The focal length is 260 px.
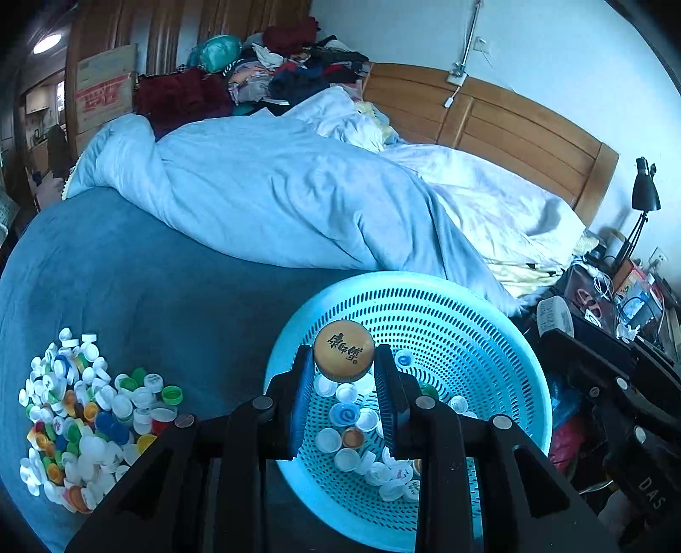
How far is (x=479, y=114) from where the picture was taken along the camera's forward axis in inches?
33.89

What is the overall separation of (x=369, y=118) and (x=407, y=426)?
1143 mm

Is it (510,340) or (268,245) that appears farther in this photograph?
(268,245)

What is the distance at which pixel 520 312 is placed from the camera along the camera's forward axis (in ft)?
1.52

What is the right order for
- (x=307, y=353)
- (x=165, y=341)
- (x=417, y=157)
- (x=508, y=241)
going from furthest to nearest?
1. (x=417, y=157)
2. (x=508, y=241)
3. (x=165, y=341)
4. (x=307, y=353)

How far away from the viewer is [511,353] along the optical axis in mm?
318

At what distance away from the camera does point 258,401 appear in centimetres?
7.8

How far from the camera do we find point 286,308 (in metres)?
0.45

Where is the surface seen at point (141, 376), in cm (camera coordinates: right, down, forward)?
(-28.7, 12.7, 28.1)

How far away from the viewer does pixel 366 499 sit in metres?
0.23

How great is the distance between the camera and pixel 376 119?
3.314 ft

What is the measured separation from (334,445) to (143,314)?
39.0cm

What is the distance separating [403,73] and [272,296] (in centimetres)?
140.0

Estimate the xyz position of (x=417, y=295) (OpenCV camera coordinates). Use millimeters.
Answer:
(115, 11, 384)

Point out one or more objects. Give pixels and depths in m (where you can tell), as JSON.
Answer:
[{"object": "blue basket", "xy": [481, 323], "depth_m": 0.358}, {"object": "dark blue blanket", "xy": [141, 277], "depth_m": 0.432}, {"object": "loose caps", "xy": [81, 420]}, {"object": "orange cap", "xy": [344, 356], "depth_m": 0.115}]

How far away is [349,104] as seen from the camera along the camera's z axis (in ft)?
3.56

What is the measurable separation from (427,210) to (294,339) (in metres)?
0.44

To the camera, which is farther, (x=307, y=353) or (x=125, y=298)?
(x=125, y=298)
